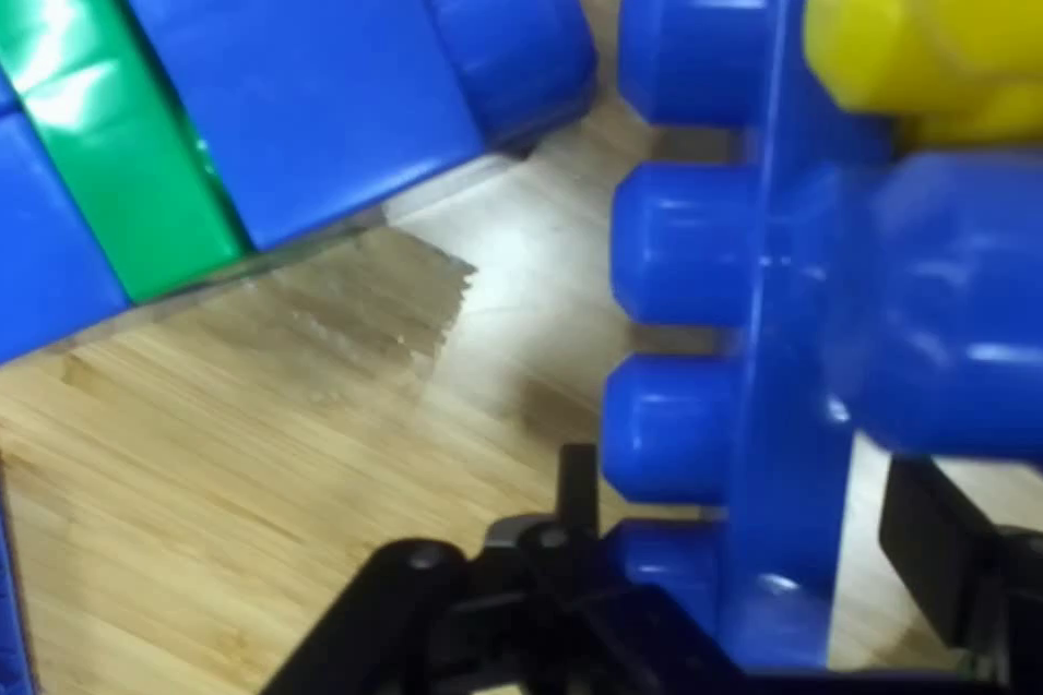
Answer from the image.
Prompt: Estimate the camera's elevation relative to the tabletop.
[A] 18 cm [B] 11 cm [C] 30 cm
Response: A

